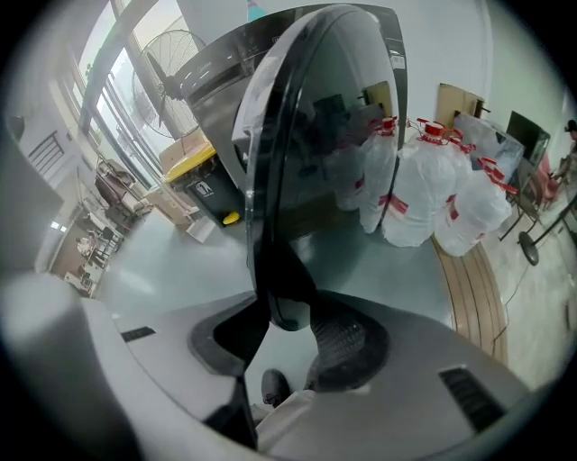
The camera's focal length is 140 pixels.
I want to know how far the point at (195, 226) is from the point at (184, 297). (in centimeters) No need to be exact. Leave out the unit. 60
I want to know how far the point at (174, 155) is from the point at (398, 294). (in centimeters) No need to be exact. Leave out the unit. 199
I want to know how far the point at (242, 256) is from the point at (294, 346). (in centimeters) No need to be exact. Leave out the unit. 57
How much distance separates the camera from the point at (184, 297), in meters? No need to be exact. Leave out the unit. 0.74
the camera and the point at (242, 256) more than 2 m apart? no
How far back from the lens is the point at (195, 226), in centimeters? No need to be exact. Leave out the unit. 106
